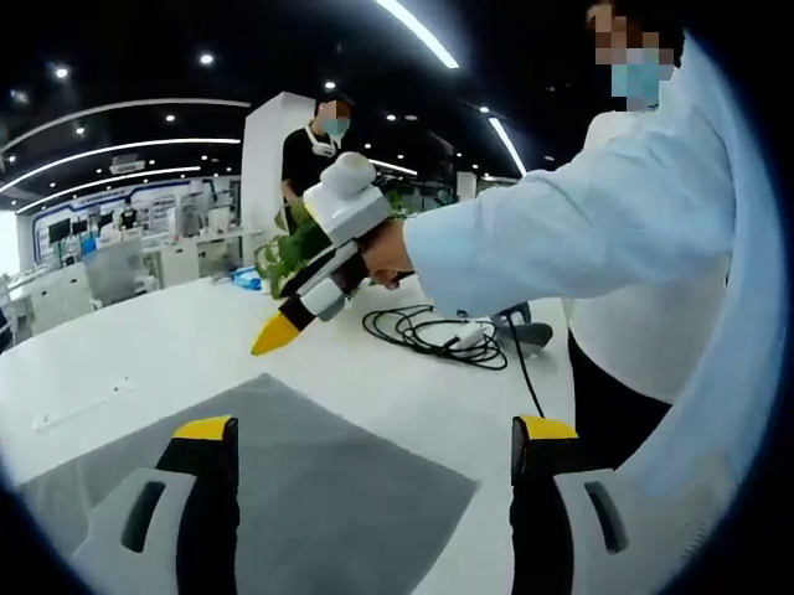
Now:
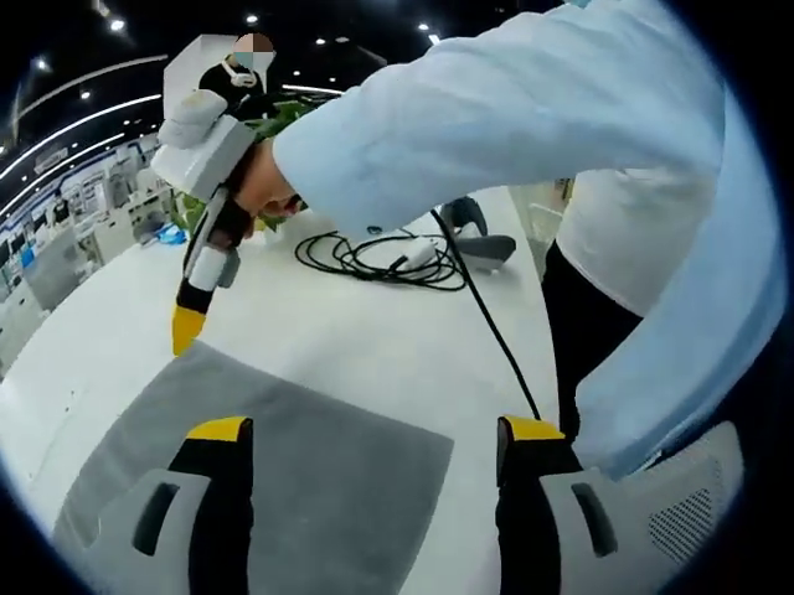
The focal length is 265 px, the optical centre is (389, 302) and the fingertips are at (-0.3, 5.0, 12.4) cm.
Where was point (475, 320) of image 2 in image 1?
[512, 394]
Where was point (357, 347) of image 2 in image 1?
[408, 404]
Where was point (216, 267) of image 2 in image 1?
[330, 297]
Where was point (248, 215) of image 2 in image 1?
[367, 272]
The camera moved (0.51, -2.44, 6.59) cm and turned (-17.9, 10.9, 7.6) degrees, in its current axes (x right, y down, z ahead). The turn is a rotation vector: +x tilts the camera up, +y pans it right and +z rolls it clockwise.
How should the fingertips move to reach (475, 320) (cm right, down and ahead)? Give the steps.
Same point in image 1: (512, 394)
Lens distortion: too large to triangulate
Depth by eye ~ 33.9 cm
Right of the camera ~ 11.5 cm
Down from the camera ~ 2.4 cm
From the fingertips = (right, down, depth) - fingertips = (11.5, 2.4, 33.9) - (-0.3, 5.0, 12.4) = (11.8, -2.6, 21.5) cm
If I closed now, would that point be between the fingertips? no
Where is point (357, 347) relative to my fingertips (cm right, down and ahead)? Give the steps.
Same point in image 1: (408, 404)
Lens distortion: too large to triangulate
Depth by eye ~ 29.6 cm
Right of the camera = (x - centre x) * depth / focal length = (357 - 389) * 29.6 / 265 = -3.6 cm
Down from the camera = (y - centre y) * depth / focal length = (347 - 302) * 29.6 / 265 = 5.0 cm
From the fingertips = (right, down, depth) - fingertips = (-3.6, 5.0, 29.6) - (-0.3, 5.0, 12.4) = (-3.3, 0.0, 17.2) cm
If I closed now, would that point be between the fingertips? no
